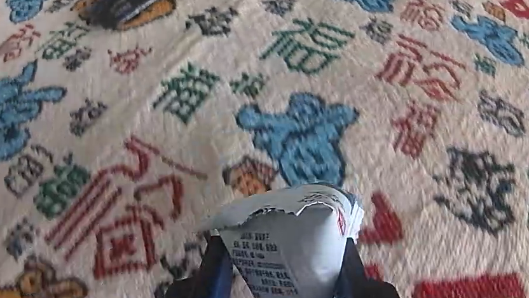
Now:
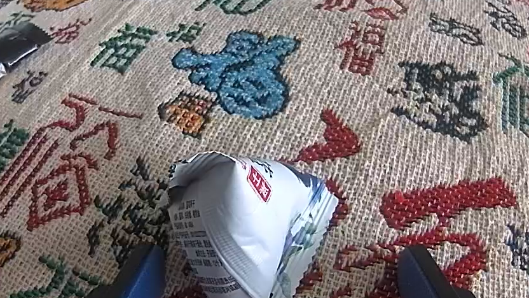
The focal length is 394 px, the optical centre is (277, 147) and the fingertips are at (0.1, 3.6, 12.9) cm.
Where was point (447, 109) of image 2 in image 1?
[483, 201]
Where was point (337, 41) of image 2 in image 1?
[394, 118]
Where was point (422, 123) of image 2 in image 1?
[459, 214]
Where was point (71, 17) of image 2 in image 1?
[130, 42]
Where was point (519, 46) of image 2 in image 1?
out of view
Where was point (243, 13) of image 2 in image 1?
[306, 71]
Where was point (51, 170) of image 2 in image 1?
[115, 219]
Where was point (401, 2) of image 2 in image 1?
[455, 75]
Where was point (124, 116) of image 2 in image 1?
[189, 173]
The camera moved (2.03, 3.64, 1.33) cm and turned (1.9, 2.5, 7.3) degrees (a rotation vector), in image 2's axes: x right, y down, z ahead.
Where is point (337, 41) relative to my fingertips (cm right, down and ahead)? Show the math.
Same point in image 1: (394, 118)
Lens distortion: small
Corrected for the turn = (394, 118) rotated by (-1.9, -2.5, -7.3) degrees = (372, 118)
Parallax in y = 118 − 41 = 77 px
Pixels from centre = 118 − 147 = -29 px
Depth = (focal length × move down − pixels from centre × move ahead) / parallax = (394 × 3.64 − (-29) × 1.33) / 77 = (1434.16 − (-38.57)) / 77 = 1472.73 / 77 = 19.1 cm
Right of the camera ≈ 3.1 cm
Down from the camera ≈ -5.3 cm
From the fingertips = (right, down, depth) − fingertips = (3.1, -5.3, 19.1) − (0.1, 3.6, 12.9) = (3.0, -8.9, 6.2) cm
Between the fingers? no
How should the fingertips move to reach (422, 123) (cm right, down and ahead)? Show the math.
Same point in image 1: (459, 214)
Lens distortion: noticeable, but triangulation still works here
Corrected for the turn = (459, 214) rotated by (-1.9, -2.5, -7.3) degrees = (447, 204)
Parallax in y = 204 − 123 = 81 px
Pixels from centre = 204 − 147 = 57 px
Depth = (focal length × move down − pixels from centre × move ahead) / parallax = (394 × 3.64 − 57 × 1.33) / 81 = (1434.16 − 75.81) / 81 = 1358.35 / 81 = 16.8 cm
Right of the camera ≈ 6.5 cm
Down from the camera ≈ -1.1 cm
From the fingertips = (right, down, depth) − fingertips = (6.5, -1.1, 16.8) − (0.1, 3.6, 12.9) = (6.4, -4.7, 3.9) cm
Between the fingers? no
